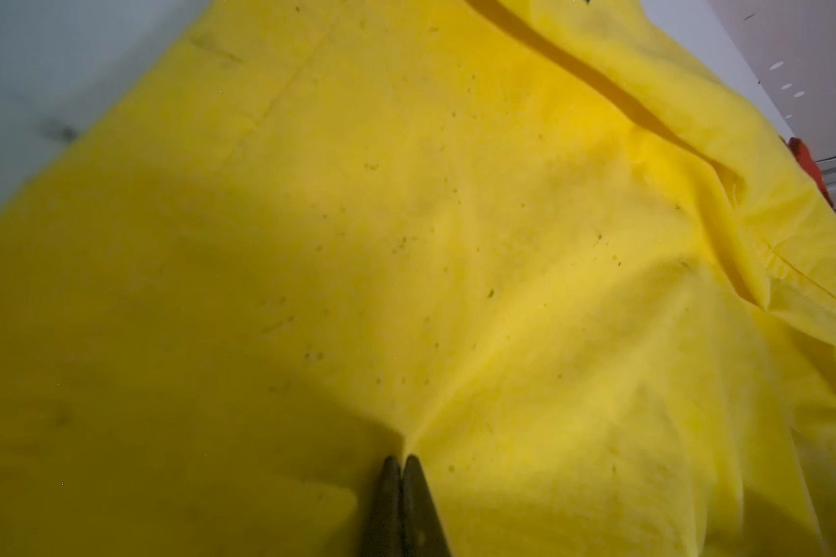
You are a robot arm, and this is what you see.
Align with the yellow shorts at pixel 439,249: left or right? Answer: Right
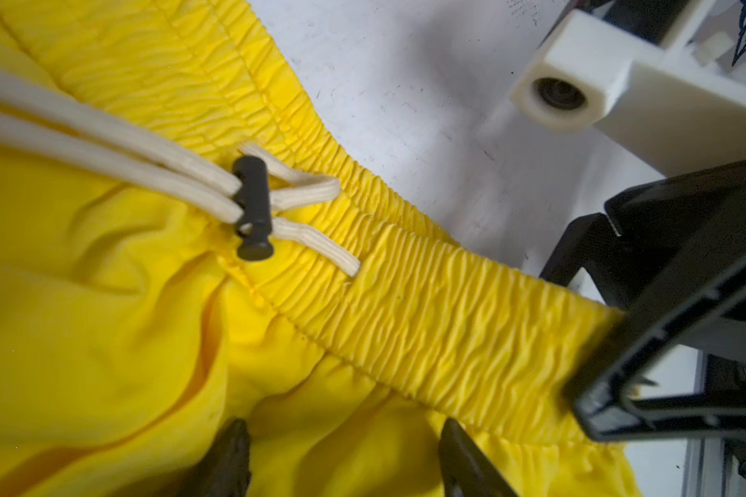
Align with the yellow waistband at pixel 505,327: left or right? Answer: Right
